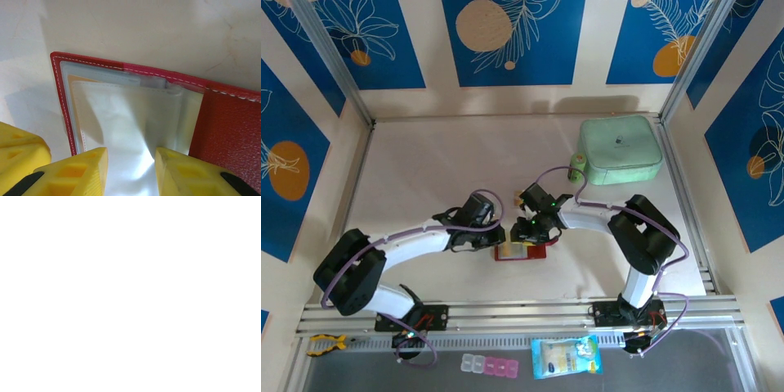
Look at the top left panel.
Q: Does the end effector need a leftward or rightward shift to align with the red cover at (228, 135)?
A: Right
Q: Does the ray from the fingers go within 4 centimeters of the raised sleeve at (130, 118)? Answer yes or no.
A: Yes
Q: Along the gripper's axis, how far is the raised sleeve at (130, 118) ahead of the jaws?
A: 0.9 centimeters
